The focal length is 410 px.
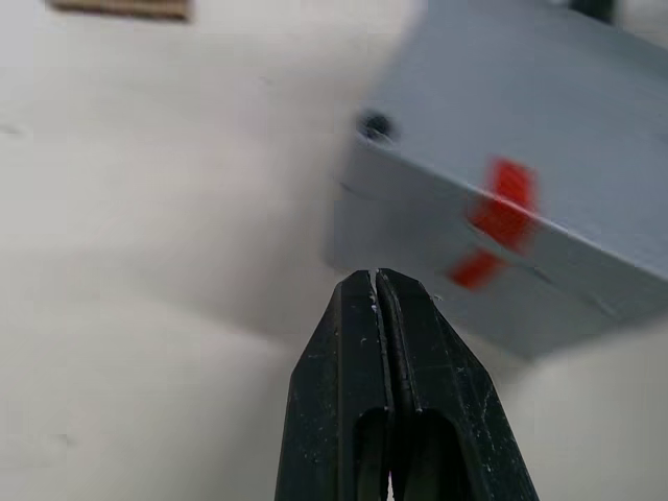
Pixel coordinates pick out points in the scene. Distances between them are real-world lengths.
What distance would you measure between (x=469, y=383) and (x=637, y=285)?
4.1cm

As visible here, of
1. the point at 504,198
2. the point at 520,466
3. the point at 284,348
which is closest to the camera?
the point at 520,466

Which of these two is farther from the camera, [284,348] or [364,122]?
[284,348]

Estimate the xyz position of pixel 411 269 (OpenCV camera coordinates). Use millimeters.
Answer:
(19, 5, 103)

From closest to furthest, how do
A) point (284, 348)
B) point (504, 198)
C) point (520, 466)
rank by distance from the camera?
point (520, 466) → point (504, 198) → point (284, 348)

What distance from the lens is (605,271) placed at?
2.99 inches

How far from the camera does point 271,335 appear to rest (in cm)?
11.2

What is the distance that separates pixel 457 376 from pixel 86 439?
9.0 centimetres

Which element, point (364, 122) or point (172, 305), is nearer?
point (364, 122)

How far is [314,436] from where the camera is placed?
0.06 meters

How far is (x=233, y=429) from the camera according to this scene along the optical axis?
10.0 centimetres

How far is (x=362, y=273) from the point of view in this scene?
0.299 feet

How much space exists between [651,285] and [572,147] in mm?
30

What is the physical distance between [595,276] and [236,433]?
0.09 meters

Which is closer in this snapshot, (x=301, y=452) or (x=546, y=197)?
(x=301, y=452)

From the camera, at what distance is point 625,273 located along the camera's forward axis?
74mm

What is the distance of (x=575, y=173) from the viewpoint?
0.08 meters

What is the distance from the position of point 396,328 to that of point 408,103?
1.74 inches

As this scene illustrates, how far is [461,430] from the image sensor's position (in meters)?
0.05

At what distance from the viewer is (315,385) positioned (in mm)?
62

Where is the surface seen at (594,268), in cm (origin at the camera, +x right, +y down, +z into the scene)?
(4.9, 0.4, 7.7)

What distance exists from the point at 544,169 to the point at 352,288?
1.71 inches

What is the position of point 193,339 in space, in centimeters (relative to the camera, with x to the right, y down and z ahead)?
(-3.8, 2.5, 10.9)
